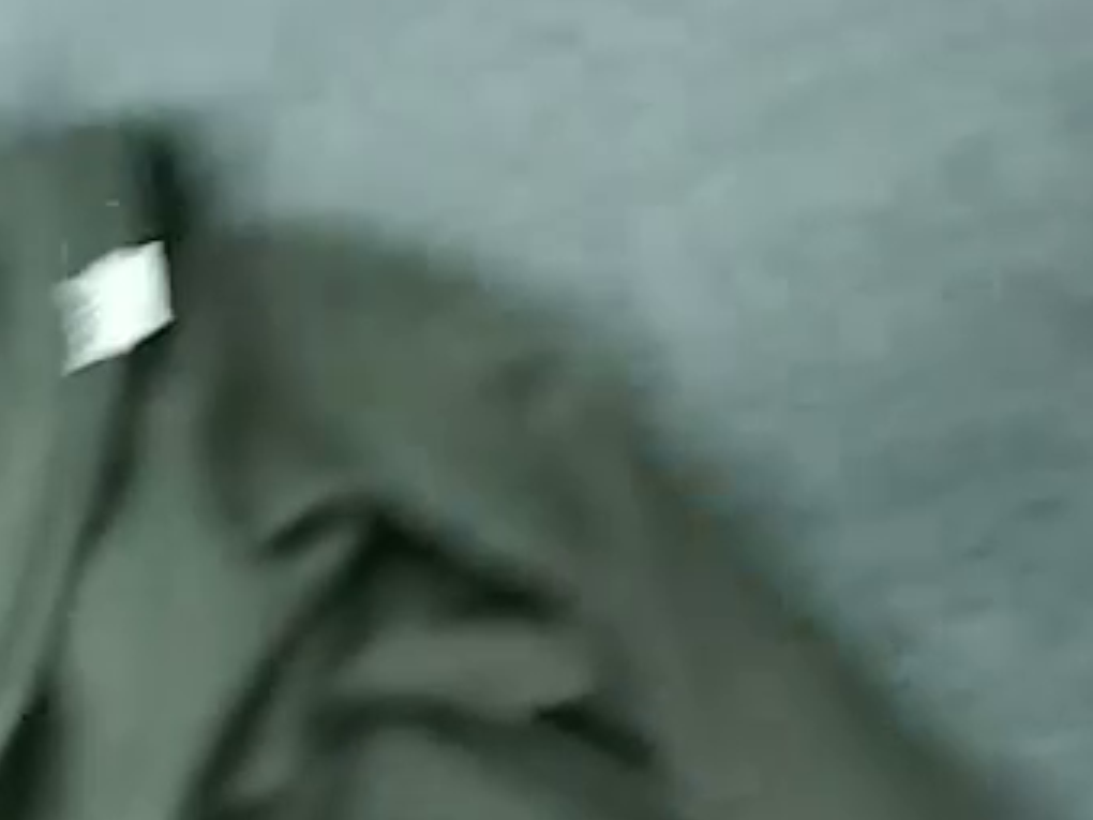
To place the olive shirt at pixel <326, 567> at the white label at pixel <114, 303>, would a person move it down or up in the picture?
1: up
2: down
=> 1
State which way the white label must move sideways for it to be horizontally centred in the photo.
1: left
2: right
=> 2
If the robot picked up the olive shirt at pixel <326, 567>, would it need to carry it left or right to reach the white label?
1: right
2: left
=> 2
